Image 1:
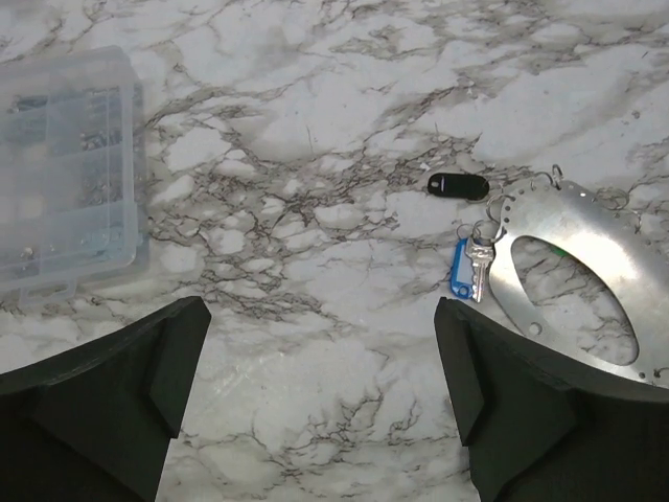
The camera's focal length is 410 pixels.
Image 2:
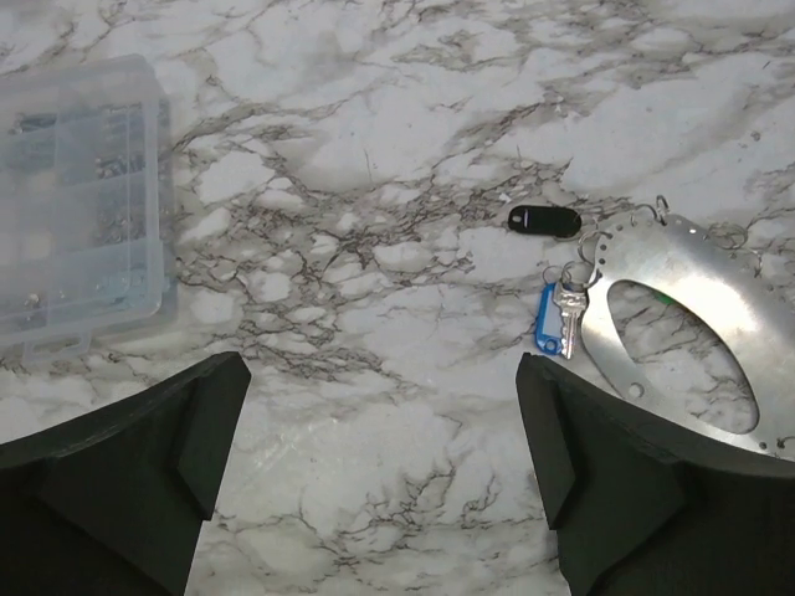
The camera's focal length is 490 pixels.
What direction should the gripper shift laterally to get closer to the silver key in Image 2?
right
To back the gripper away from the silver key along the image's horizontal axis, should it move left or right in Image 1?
left
